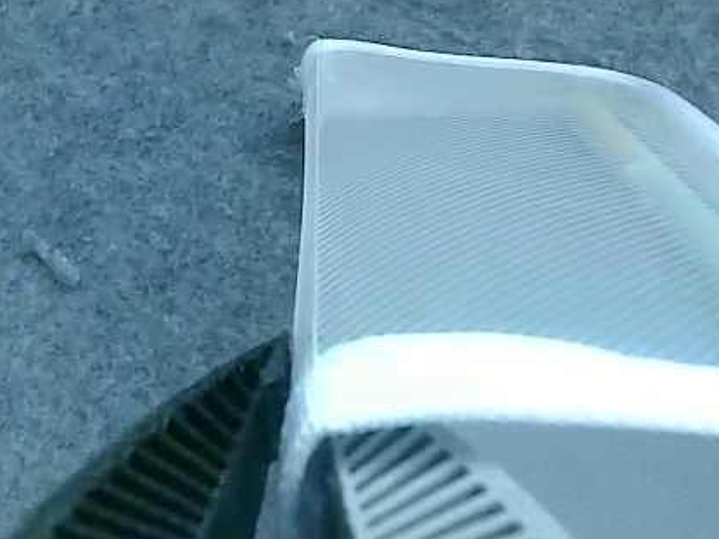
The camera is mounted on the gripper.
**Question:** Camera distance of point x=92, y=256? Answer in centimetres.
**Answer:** 29.4

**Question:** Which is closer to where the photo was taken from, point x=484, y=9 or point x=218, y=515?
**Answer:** point x=218, y=515

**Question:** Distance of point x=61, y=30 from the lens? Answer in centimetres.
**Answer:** 31.0

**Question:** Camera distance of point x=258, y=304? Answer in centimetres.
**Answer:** 28.4

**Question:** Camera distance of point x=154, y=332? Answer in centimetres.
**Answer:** 28.6

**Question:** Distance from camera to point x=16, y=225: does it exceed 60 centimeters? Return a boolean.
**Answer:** False

